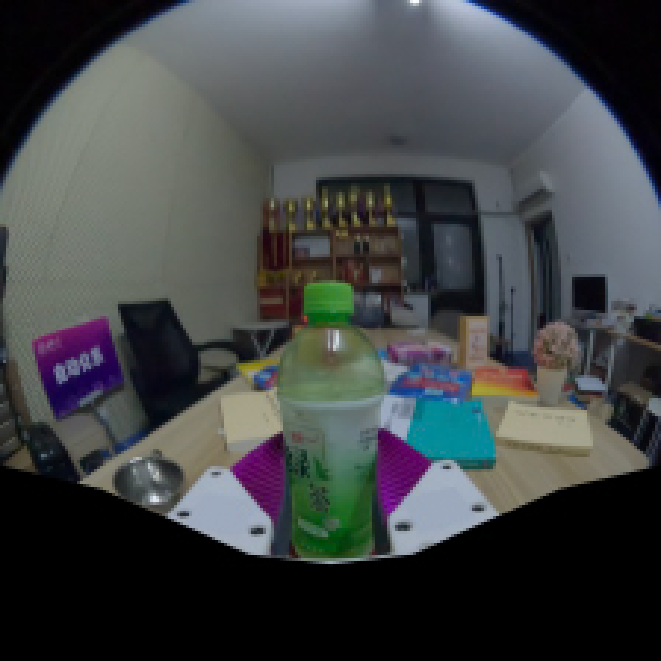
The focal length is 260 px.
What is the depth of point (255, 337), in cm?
255.2
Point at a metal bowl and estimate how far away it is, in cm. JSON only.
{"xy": [146, 476], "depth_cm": 16.4}
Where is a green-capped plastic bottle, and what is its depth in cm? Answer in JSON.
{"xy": [331, 423], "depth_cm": 9.8}
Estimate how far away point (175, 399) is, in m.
1.085
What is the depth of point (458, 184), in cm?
290.9
